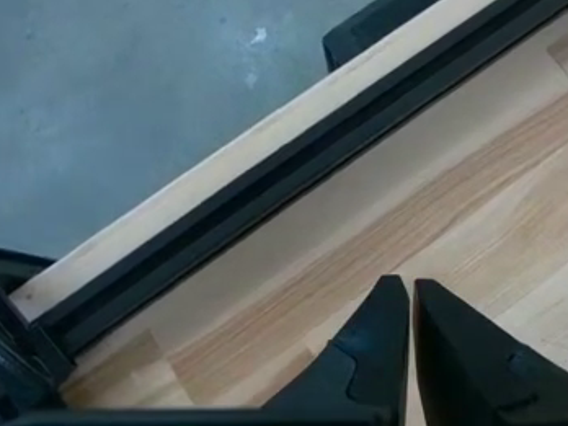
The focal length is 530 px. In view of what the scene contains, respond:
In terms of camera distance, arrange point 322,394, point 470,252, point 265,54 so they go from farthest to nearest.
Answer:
point 265,54 → point 470,252 → point 322,394

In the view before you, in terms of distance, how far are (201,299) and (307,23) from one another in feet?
3.450

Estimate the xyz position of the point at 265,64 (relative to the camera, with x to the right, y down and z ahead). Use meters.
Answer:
(-0.038, -0.330, 1.191)

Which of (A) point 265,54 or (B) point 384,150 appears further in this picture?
(A) point 265,54

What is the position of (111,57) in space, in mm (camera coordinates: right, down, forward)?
(-384, -352, 1259)

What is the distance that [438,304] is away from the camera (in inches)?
3.45

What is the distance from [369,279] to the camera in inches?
9.49

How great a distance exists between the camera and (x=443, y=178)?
243 mm

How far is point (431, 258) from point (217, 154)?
0.368 ft

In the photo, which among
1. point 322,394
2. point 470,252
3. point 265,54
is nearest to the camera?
point 322,394

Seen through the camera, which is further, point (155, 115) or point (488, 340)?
point (155, 115)

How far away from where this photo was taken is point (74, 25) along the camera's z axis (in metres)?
1.291

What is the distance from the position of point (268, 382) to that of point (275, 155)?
0.336 feet

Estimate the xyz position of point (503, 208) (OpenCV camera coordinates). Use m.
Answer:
(0.102, -0.002, 0.235)

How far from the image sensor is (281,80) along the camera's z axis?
1177mm

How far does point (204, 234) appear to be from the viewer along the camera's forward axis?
0.247 meters

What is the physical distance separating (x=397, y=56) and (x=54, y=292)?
18.9 centimetres

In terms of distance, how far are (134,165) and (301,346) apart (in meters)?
1.025

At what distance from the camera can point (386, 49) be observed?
0.820 feet

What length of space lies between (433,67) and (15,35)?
131.6 cm

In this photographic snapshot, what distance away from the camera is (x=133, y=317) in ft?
0.845

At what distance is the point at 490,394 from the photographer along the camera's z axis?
2.33 inches

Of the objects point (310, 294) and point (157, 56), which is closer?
point (310, 294)
